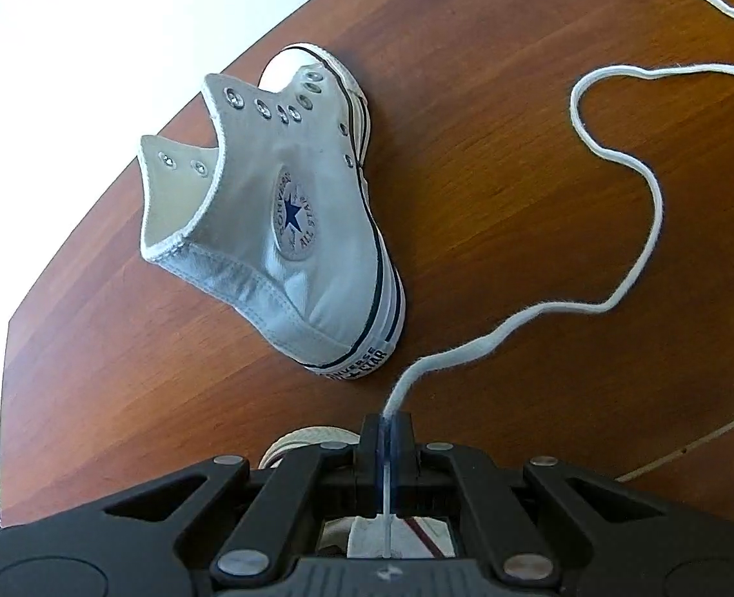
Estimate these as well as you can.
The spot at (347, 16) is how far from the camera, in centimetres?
37.1 cm

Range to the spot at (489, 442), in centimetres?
20.0 cm

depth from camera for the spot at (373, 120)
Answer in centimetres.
30.5 cm

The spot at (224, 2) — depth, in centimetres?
41.3 cm

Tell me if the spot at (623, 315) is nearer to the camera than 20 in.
yes

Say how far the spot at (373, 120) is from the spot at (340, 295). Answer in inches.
6.2 in

